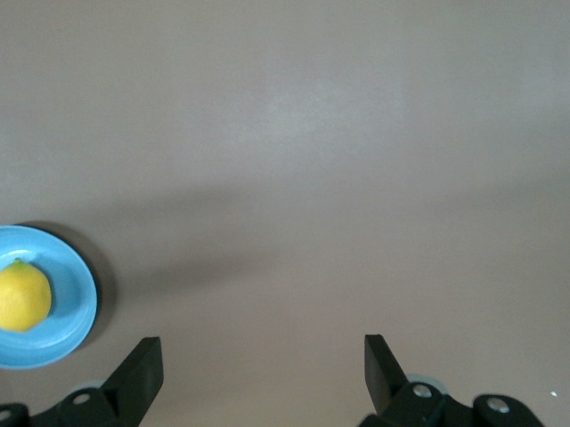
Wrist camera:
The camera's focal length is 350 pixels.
What is the depth gap between the gripper fingertips and the lemon, along the approach direction only? No need to be exact.
Answer: 262 millimeters
lateral delta fingertips to the lemon
No need to be exact.
Answer: 316 millimeters left
